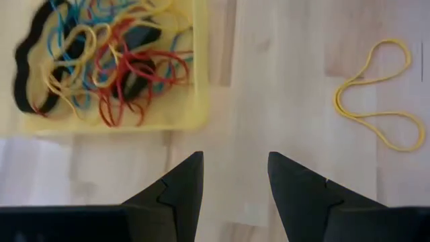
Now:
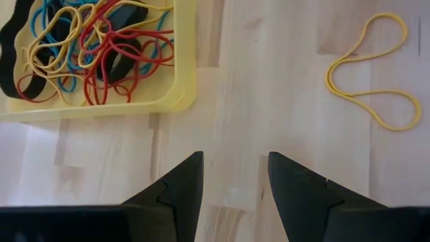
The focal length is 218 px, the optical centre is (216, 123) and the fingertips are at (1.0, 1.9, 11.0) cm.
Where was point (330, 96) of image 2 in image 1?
[338, 118]
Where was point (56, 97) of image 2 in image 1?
[69, 112]
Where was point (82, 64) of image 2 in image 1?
[98, 83]
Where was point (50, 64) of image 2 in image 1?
[65, 81]
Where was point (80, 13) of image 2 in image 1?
[95, 33]
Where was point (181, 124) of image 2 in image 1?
[194, 141]
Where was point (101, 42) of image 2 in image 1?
[116, 62]
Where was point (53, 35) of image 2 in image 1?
[69, 53]
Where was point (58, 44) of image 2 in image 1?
[74, 62]
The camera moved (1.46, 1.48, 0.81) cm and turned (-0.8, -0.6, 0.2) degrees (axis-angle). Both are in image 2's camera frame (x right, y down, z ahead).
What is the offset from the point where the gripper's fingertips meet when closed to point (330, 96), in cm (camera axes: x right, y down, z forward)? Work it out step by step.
In image 1: (338, 118)
Lens distortion: small
Corrected for the turn = (338, 118) rotated by (0.8, 0.6, -0.2) degrees = (341, 114)
Shift in y = 114 - 96 = 18 px
Pixels from centre = 114 - 123 = -9 px
Depth = (focal length * move down - pixels from centre * move ahead) / shift = (218 * 1.48 - (-9) * 0.81) / 18 = (322.64 - (-7.29)) / 18 = 329.93 / 18 = 18.3 cm
Right of the camera = (x - centre x) * depth / focal length = (330 - 216) * 18.3 / 218 = 9.6 cm
Down from the camera = (y - centre y) * depth / focal length = (96 - 123) * 18.3 / 218 = -2.3 cm
Offset = (right, down, depth) - fingertips = (9.6, -2.3, 18.3) - (1.0, 1.9, 11.0) = (8.6, -4.2, 7.3) cm
If I closed now, would that point be between the fingertips? no
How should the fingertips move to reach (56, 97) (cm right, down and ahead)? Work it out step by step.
In image 1: (69, 112)
Lens distortion: small, but the parallax is too slight for a reliable depth
Estimated depth ≈ 24.8 cm
Right of the camera ≈ -18.5 cm
Down from the camera ≈ -3.0 cm
Offset = (right, down, depth) - fingertips = (-18.5, -3.0, 24.8) - (1.0, 1.9, 11.0) = (-19.5, -4.9, 13.8) cm
If I closed now, would that point be between the fingertips? no
